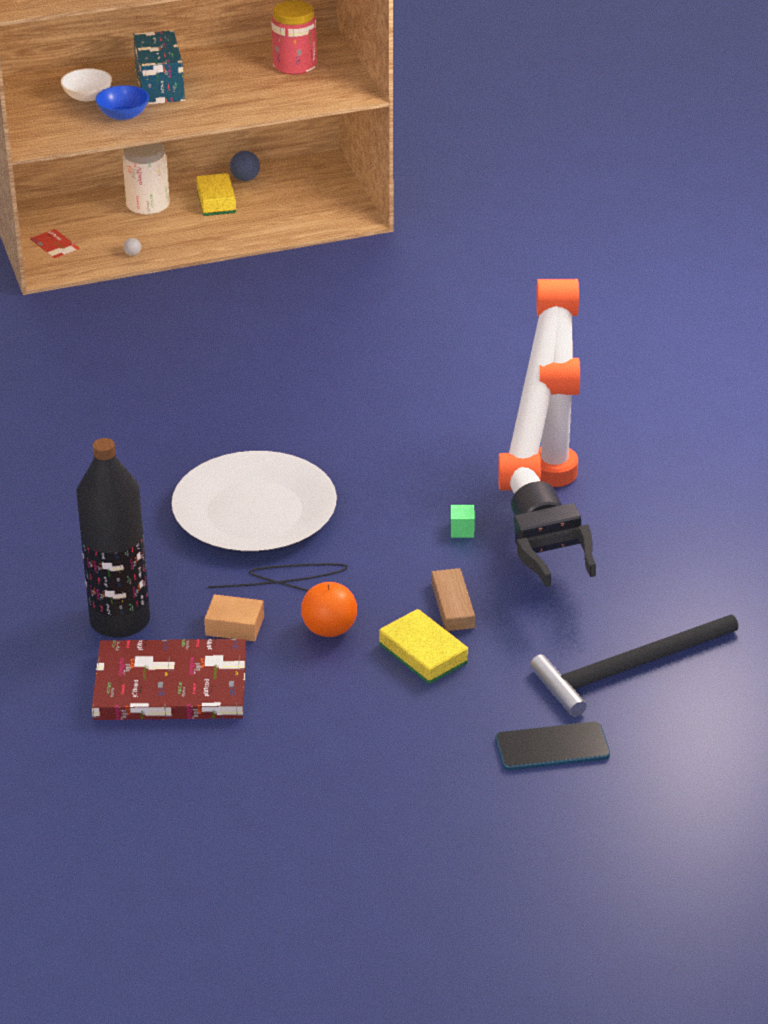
1. How far into the scene is the phone at x=552, y=745, counting from the camera?
Options: 1.54m | 3.25m
3.25m
2. From this vantage point, how far off is point x=622, y=378?
Options: 8.62m | 3.96m | 1.82m | 18.79m
3.96m
3. What depth does the camera see the hammer at x=623, y=662 at?
Options: 3.36m | 1.54m | 0.70m | 0.32m
3.36m
4. Give me the depth of the book at x=170, y=679.
Options: 3.33m | 1.73m | 0.90m | 0.46m
3.33m
5. Point x=19, y=314 and point x=91, y=555: which one is nearer to the camera?
Options: point x=19, y=314 | point x=91, y=555
point x=91, y=555
